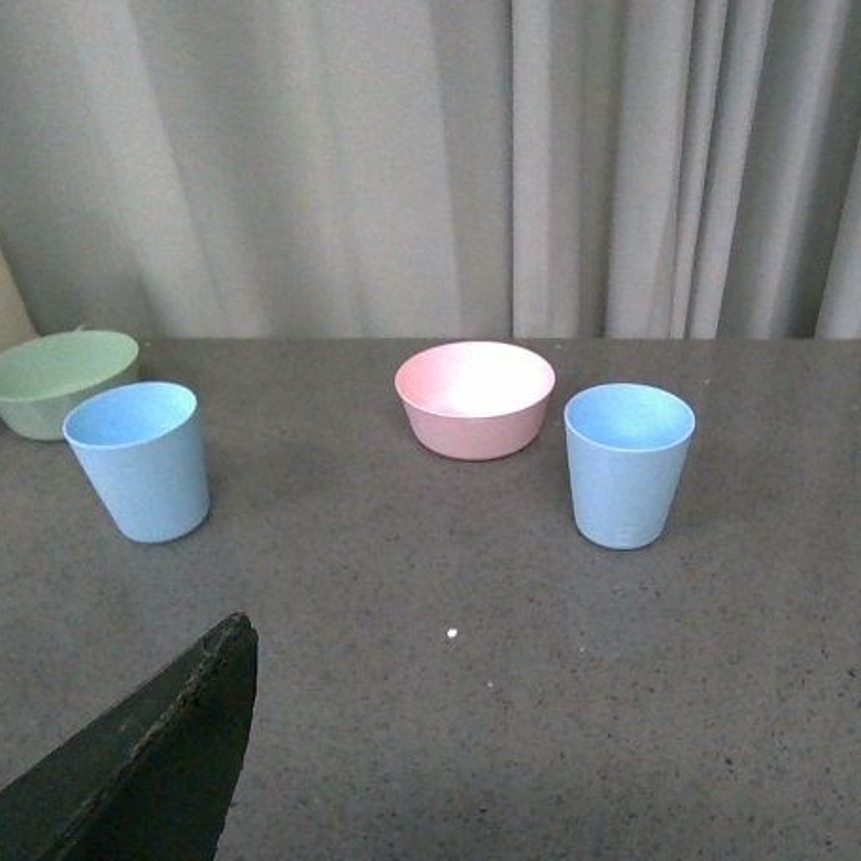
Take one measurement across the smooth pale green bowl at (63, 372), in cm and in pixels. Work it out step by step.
Actual size ≈ 11.8 cm
Opposite edges: (2, 417), (111, 331)
Apparent size = √((111 − 2)² + (417 − 331)²) = 139 px
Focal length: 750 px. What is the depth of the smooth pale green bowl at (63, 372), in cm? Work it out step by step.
Depth = focal length × actual size / apparent size = 750 × 11.8 / 139 = 63.7 cm
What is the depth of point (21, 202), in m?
0.674
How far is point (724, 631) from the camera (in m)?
0.411
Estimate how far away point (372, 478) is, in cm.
53.4
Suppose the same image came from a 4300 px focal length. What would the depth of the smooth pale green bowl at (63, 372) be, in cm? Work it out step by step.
Depth = focal length × actual size / apparent size = 4300 × 11.8 / 139 = 365.0 cm
